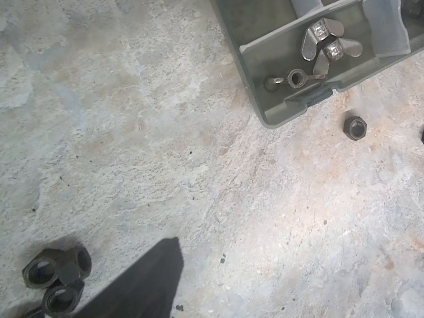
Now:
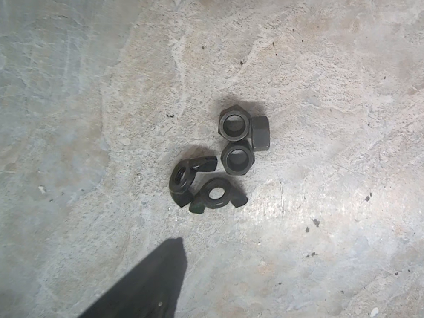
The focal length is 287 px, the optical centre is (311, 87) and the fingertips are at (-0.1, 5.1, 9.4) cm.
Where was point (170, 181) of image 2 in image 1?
out of view
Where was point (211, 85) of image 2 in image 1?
[9, 245]
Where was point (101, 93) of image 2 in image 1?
out of view
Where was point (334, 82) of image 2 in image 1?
[141, 180]
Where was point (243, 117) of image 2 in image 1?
[49, 260]
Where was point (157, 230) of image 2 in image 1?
out of view
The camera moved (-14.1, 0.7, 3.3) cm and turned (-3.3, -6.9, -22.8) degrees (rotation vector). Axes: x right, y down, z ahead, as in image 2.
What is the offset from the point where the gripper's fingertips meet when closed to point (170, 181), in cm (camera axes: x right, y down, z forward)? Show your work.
Match in image 1: out of view, so can't triangulate
Depth by eye ≈ 19.1 cm
Right of the camera ≈ -9.3 cm
Down from the camera ≈ 5.8 cm
From the fingertips = (right, down, depth) − fingertips = (-9.3, 5.8, 19.1) − (-0.1, 5.1, 9.4) = (-9.2, 0.7, 9.7) cm
Between the fingers? no
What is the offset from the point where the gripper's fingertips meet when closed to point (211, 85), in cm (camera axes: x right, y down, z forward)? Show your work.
Match in image 1: (9, 245)
Lens distortion: small
Corrected for the turn = (9, 245) rotated by (3.3, 6.9, 22.8) degrees = (49, 103)
Disparity in x = 49 − 211 = -162 px
Pixels from centre = 49 − 311 = -262 px
Depth = (focal length × move right − pixels from centre × move ahead) ÷ disparity = (287 × (-14.1) − (-262) × 3.3) ÷ (-162) = (-4046.7 − (-864.6)) ÷ (-162) = -3182.1 ÷ (-162) = 19.6 cm
Right of the camera = (x − centre x) × depth ÷ focal length = (211 − 311) × 19.6 ÷ 287 = -6.8 cm
Down from the camera = (y − centre y) × depth ÷ focal length = (85 − 87) × 19.6 ÷ 287 = -0.1 cm
From the fingertips = (right, down, depth) − fingertips = (-6.8, -0.1, 19.6) − (-0.1, 5.1, 9.4) = (-6.7, -5.2, 10.2) cm
Between the fingers? no
